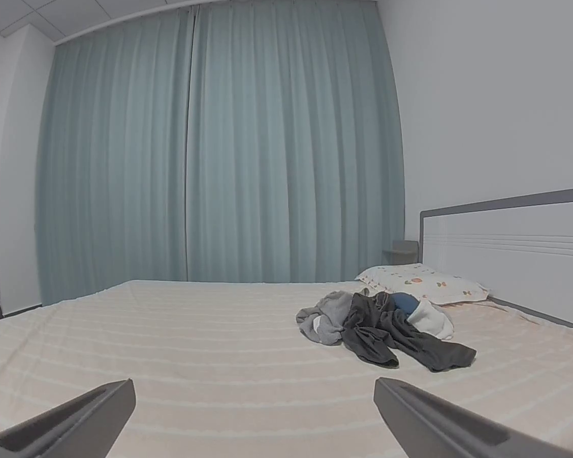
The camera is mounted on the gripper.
z offset the spot at pixel (463, 226) from the spot at pixel (315, 454)	0.98 m
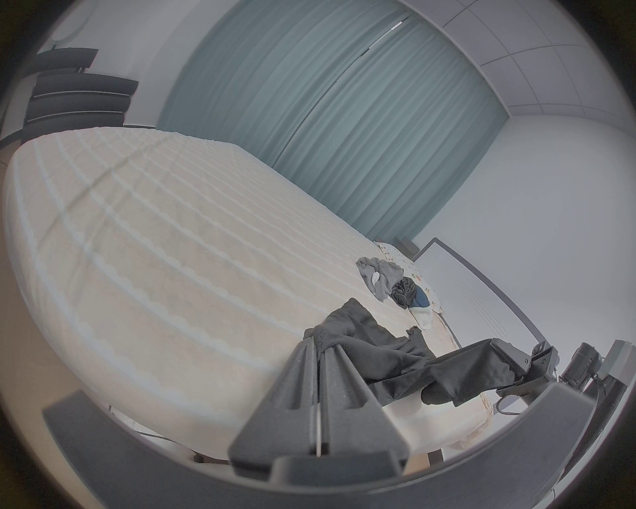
z offset the spot at pixel (334, 209) from the spot at pixel (469, 281)	0.71 m
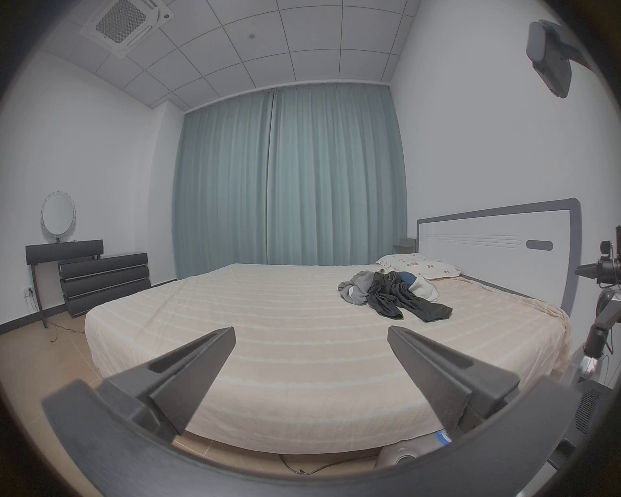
z offset the spot at pixel (256, 314) from the spot at pixel (292, 352)	0.20 m
